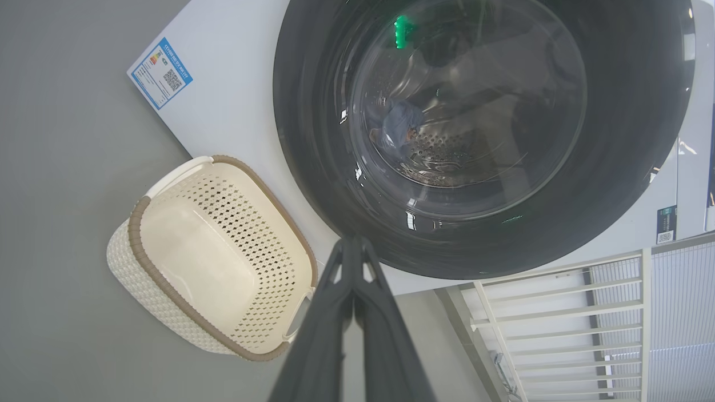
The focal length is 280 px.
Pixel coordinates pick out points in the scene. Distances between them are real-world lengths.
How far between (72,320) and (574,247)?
623 millimetres

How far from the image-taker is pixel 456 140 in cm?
38.3

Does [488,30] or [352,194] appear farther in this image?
[352,194]

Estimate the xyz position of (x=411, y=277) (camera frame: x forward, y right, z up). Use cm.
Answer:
(52.0, 10.4, -14.4)

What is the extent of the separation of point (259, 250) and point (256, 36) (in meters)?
0.367

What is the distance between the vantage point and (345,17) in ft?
1.001

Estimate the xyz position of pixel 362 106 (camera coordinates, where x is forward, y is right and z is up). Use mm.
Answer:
(391, 9, 134)

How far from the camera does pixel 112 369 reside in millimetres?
325

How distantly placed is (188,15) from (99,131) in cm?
21.8

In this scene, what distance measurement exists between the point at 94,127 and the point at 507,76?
575 mm

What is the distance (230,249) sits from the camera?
0.532 m

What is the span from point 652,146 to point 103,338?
26.30 inches

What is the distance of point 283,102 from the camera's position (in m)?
0.361

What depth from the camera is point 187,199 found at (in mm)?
476

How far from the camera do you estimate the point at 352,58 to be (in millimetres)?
341

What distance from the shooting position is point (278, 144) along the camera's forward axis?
1.426 feet

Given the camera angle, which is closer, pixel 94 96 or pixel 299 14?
pixel 299 14

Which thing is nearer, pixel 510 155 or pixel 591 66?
pixel 591 66

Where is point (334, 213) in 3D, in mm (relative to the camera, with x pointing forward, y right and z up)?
(417, -34, -20)

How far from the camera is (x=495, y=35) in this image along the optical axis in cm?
30.3

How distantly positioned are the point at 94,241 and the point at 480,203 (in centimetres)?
53.5
